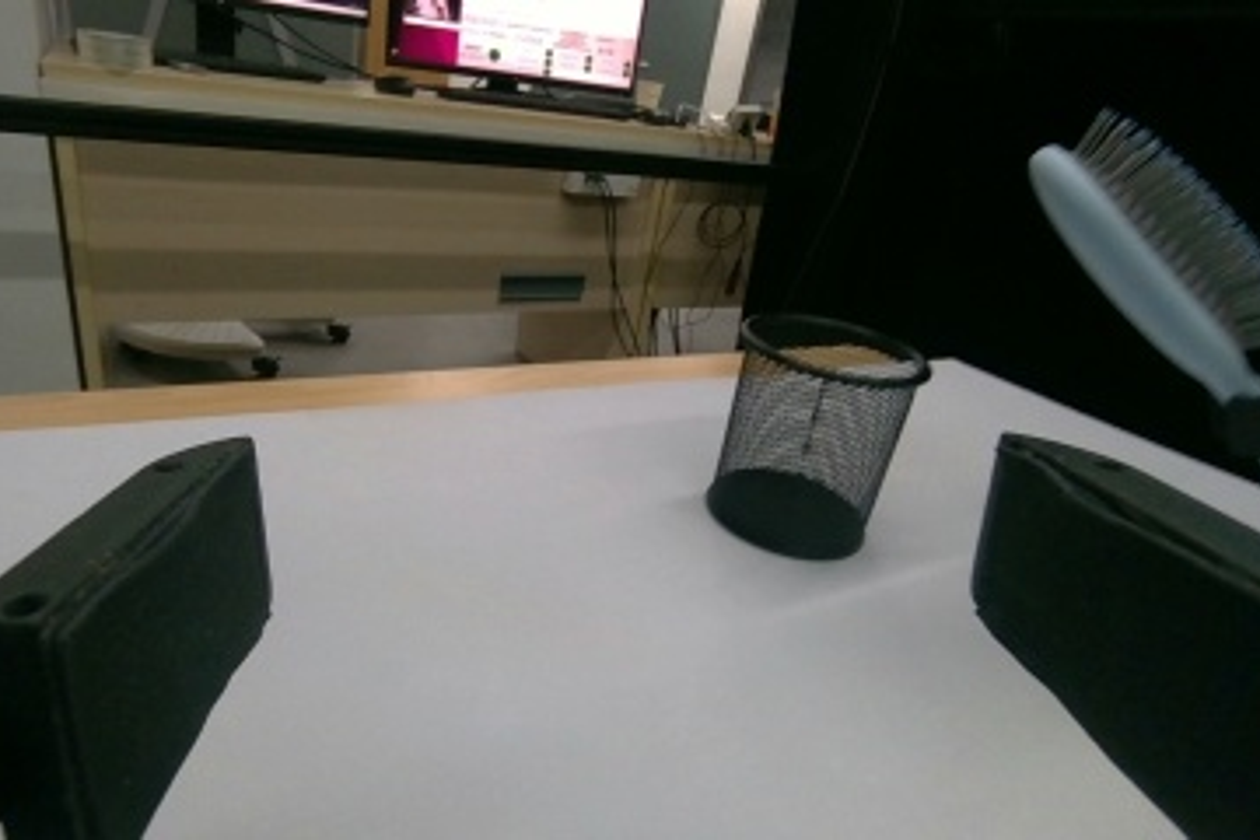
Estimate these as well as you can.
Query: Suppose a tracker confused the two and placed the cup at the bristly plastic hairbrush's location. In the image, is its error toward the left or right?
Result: right
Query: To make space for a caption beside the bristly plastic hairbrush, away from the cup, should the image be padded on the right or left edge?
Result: right
